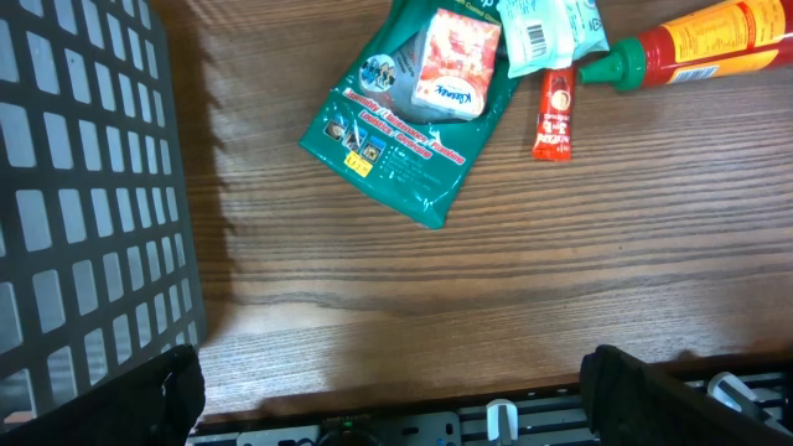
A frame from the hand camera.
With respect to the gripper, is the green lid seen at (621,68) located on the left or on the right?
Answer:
I'd say right.
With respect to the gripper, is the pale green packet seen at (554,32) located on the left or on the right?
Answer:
I'd say right.
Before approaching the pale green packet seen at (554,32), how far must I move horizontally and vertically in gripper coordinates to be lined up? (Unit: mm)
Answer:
You'd move 122 mm right and 69 mm up.
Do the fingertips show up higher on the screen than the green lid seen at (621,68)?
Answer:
No.
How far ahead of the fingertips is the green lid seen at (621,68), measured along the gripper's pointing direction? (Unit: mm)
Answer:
Approx. 270 mm.
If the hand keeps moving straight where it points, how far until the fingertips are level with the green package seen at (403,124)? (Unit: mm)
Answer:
261 mm from the fingertips.
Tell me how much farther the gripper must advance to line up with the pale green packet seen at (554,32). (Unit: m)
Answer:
0.275 m in the pointing direction.
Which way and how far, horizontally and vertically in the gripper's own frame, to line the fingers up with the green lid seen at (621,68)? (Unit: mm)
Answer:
You'd move 179 mm right and 44 mm up.
